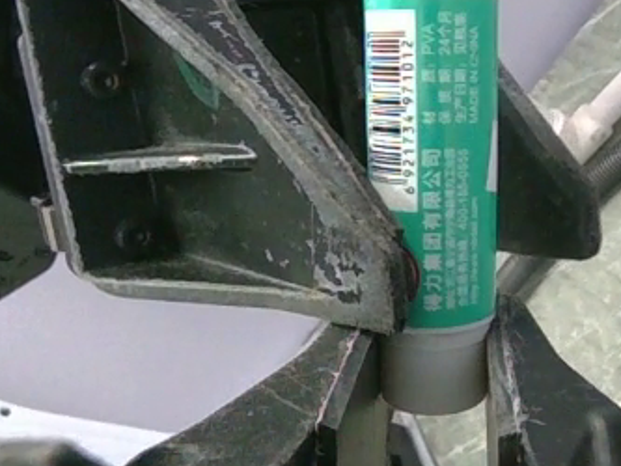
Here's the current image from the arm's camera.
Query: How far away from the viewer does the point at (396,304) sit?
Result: about 4.5 in
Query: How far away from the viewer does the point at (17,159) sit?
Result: about 10.6 in
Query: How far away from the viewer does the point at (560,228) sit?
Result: about 5.3 in
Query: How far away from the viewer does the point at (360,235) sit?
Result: about 4.4 in
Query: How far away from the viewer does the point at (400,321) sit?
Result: about 4.6 in
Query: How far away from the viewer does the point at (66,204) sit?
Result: about 6.3 in
